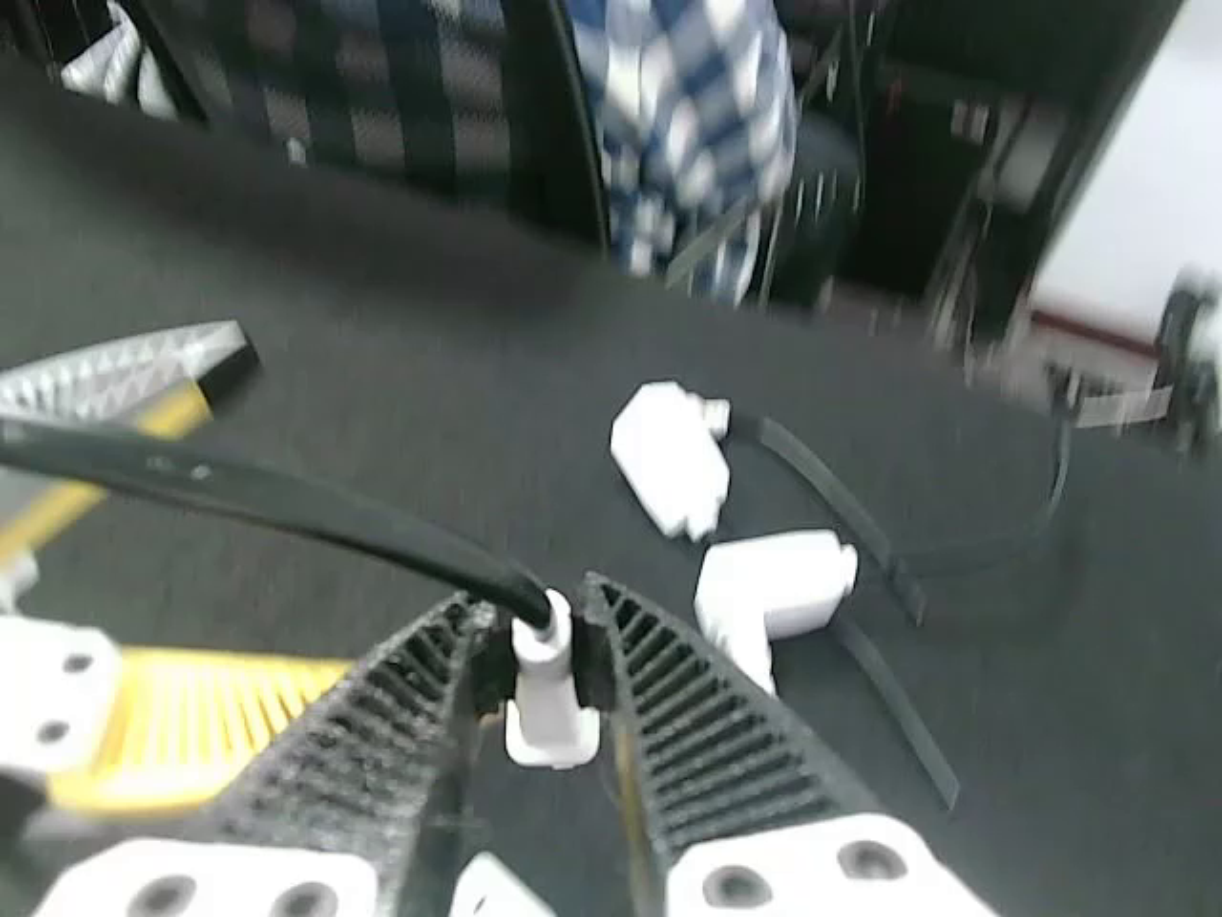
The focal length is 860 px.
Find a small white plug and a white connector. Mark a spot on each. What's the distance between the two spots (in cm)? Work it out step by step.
Small white plug: at (669, 430), depth ≈ 33.7 cm
White connector: at (548, 726), depth ≈ 13.4 cm
Offset across the image ≈ 6.1 cm
Depth offset = 33.7 - 13.4 = 20.3 cm
Distance = √(offset across the image² + depth offset²) = √(6.1² + 20.3²) = 21.2 cm
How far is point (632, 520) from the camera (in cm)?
33.3
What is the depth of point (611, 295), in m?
0.417
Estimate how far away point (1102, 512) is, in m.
0.348
